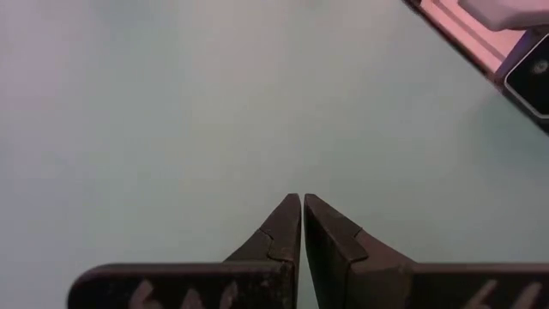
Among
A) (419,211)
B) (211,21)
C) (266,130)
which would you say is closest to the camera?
(419,211)

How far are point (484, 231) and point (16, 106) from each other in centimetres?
26.6

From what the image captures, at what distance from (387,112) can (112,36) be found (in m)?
0.213

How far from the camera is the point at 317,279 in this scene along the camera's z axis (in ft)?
0.271

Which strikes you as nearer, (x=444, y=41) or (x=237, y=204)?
(x=237, y=204)

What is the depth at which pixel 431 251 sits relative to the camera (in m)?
0.129

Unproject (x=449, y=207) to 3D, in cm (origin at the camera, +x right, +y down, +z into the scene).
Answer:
(9.1, 2.6, 14.4)

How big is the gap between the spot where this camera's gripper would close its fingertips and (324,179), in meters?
0.043

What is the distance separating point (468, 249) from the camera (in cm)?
13.1

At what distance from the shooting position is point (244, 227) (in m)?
0.130

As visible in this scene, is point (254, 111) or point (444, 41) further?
point (444, 41)

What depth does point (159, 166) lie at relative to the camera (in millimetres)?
145

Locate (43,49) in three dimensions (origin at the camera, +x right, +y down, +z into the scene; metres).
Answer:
(-0.167, -0.077, 0.197)

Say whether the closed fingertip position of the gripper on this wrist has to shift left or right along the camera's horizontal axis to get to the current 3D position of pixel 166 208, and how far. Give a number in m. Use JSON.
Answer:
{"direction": "left", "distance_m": 0.062}

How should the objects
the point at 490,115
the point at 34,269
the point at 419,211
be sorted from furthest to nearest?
the point at 490,115, the point at 419,211, the point at 34,269

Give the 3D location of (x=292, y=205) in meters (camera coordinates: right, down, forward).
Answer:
(0.005, 0.016, 0.093)

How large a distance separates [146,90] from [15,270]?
0.114m

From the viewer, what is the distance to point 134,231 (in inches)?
4.86

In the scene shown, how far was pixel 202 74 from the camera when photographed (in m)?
0.194

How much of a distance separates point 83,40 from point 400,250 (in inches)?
9.96

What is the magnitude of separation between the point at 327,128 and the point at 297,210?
0.306 feet

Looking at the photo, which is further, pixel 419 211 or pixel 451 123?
pixel 451 123

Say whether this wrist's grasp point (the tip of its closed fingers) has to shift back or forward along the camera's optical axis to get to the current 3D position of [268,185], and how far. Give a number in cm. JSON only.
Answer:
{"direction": "forward", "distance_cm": 3.5}

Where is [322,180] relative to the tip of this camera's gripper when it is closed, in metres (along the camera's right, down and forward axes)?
(0.014, -0.006, 0.039)

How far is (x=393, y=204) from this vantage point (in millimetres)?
143

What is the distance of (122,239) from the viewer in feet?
0.396
